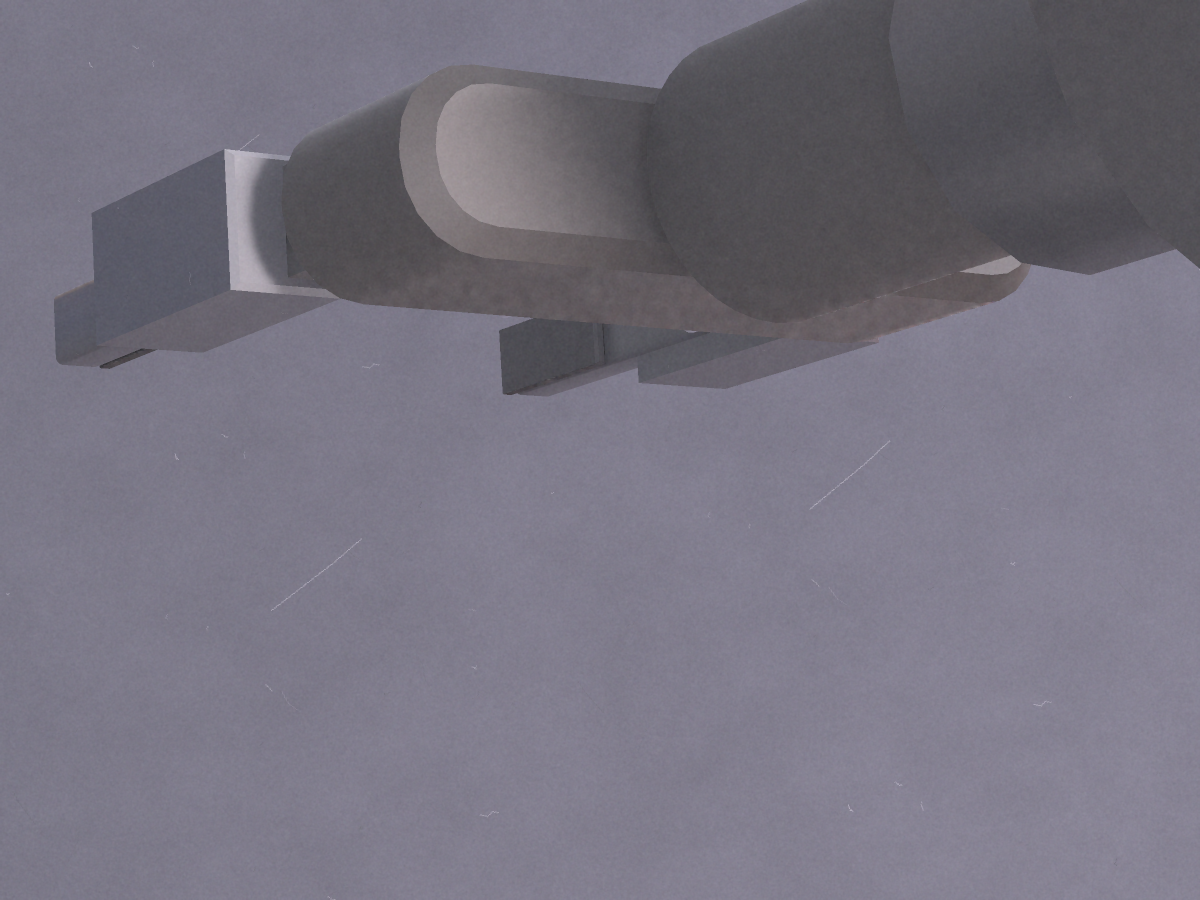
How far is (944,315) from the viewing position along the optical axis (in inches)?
21.10

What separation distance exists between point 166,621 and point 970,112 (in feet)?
3.953

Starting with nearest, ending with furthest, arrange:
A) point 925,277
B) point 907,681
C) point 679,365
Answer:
1. point 925,277
2. point 679,365
3. point 907,681

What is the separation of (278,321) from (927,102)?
129 millimetres

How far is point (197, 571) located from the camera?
63.74 inches

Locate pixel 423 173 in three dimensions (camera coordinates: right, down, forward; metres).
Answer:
(-0.023, -0.036, 0.471)

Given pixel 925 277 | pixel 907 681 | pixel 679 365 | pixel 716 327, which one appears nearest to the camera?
pixel 925 277

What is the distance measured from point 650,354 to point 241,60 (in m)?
1.245

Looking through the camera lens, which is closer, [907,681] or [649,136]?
[649,136]

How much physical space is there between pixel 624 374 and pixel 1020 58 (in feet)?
4.181

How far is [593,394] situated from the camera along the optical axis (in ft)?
5.529

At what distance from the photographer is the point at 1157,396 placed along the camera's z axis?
169.3 cm

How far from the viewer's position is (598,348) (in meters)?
0.597

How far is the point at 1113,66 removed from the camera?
1.312 ft

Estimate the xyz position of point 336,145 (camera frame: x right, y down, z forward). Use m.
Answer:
(-0.036, -0.042, 0.486)

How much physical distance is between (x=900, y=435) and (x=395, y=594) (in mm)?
252

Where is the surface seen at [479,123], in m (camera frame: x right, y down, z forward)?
(-0.016, -0.044, 0.475)

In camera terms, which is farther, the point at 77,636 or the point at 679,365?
the point at 77,636

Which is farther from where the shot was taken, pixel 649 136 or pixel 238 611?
pixel 238 611

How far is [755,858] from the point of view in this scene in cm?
153.7

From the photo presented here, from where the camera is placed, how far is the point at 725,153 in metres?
0.473

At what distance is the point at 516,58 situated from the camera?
1.812 meters

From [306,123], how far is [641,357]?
3.969 feet
